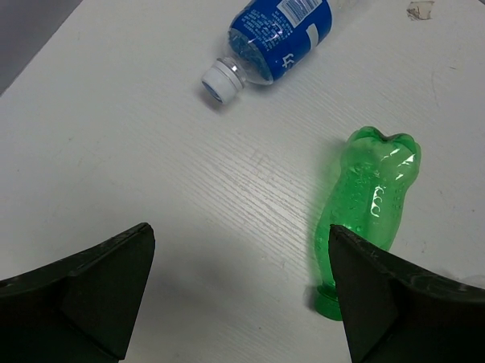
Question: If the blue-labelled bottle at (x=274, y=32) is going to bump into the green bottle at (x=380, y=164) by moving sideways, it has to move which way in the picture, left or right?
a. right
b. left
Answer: a

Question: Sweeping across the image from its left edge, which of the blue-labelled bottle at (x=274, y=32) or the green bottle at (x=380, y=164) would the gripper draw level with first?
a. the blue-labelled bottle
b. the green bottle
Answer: a

